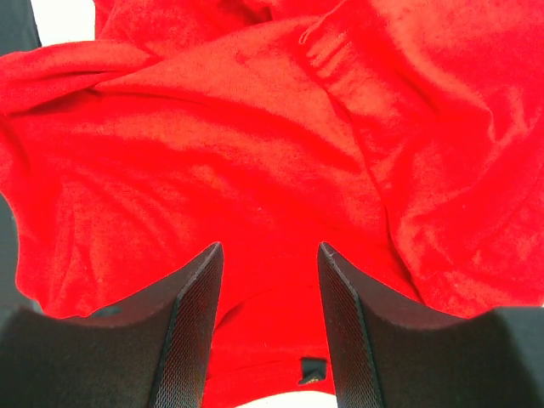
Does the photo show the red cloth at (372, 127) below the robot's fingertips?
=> no
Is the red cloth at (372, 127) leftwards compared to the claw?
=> no
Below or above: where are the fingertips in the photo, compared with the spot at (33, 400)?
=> above
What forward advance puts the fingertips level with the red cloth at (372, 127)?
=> 8.2 cm
